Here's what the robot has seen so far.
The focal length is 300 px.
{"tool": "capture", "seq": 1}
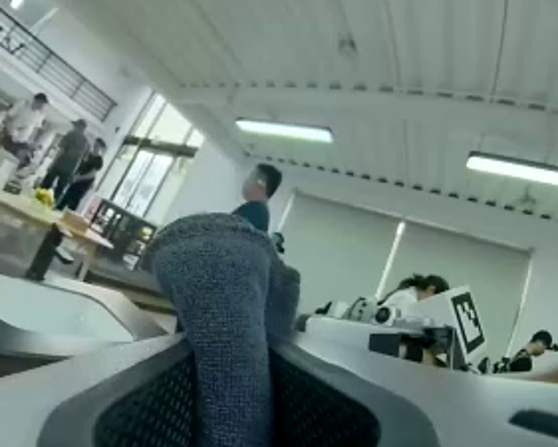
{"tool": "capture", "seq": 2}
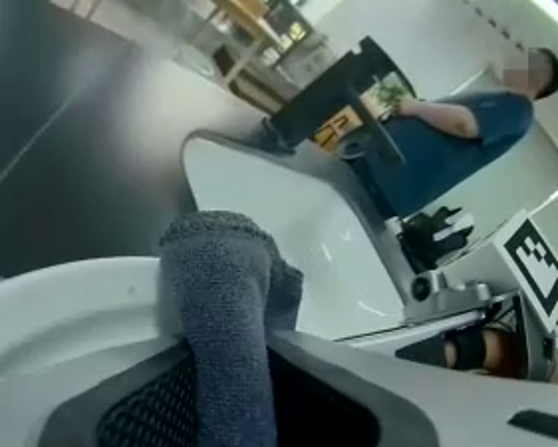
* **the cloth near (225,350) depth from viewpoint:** 0.3ft.
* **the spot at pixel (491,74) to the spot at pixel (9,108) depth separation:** 10.6ft.
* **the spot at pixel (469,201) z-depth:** 11.6ft.
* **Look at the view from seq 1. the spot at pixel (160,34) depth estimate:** 8.8ft.
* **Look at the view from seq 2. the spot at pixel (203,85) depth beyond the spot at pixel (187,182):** 0.3ft.
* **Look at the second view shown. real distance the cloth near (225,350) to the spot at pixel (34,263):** 0.3ft.
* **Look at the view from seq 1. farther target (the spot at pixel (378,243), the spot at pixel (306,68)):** The spot at pixel (378,243).
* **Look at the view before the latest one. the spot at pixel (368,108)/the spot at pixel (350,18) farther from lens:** The spot at pixel (368,108).
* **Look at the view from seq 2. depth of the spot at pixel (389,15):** 12.4ft.
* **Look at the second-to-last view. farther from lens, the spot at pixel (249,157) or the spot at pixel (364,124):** The spot at pixel (249,157).
